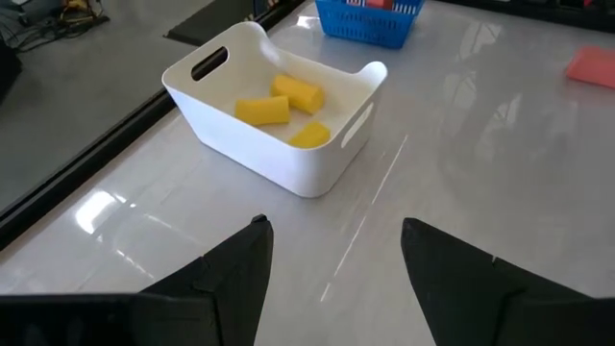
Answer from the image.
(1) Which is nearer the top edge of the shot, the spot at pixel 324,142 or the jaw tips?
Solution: the spot at pixel 324,142
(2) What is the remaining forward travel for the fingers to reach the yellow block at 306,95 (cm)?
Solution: 27.4 centimetres
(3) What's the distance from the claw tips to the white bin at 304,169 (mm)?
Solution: 168 millimetres
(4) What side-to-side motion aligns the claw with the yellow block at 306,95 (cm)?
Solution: left 1.6 centimetres
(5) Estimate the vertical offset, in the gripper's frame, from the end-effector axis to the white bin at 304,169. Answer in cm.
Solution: down 3.3 centimetres
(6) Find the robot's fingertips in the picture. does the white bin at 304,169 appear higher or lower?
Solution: higher
